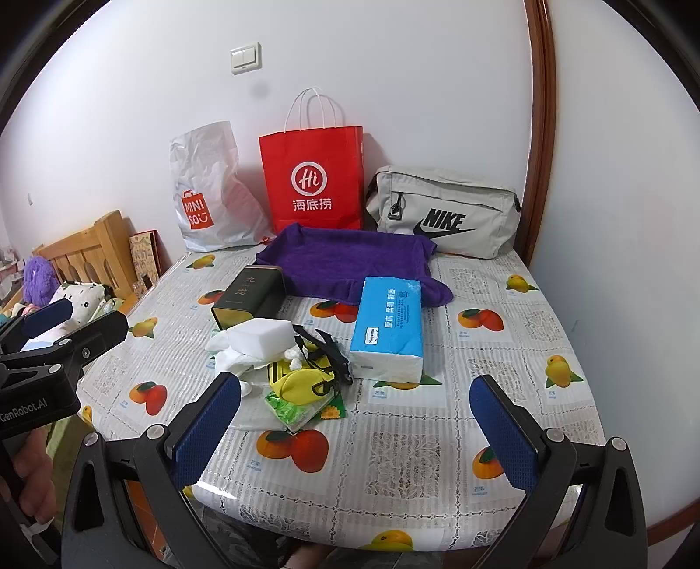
[request] Were the white sponge block at [263, 338] and the blue tissue pack swapped, would the camera then see the blue tissue pack to the left or right of the white sponge block at [263, 338]?
[reply] left
[request] Suppose the photo is turned upside down. Does the grey Nike pouch end up nearer the bottom than the white sponge block at [263, 338]?
[reply] yes
[request] After rotating the frame by 180°, which direction from the blue tissue pack, right or left, would you look to find the white sponge block at [263, 338]?
[reply] right
[request] If a sorter got both items wrong, which would it have put in the 'large' bin: the white sponge block at [263, 338] or the grey Nike pouch?
[reply] the white sponge block
[request] If a camera held a short fixed distance away must tile images to capture a whole object, which of the white sponge block at [263, 338] or the white Miniso bag at [217, 210] would need more tiles?
[reply] the white Miniso bag
[request] If a slot were cut just big enough for the blue tissue pack to pass through lying flat, could the white Miniso bag at [217, 210] also pass through it?
[reply] no
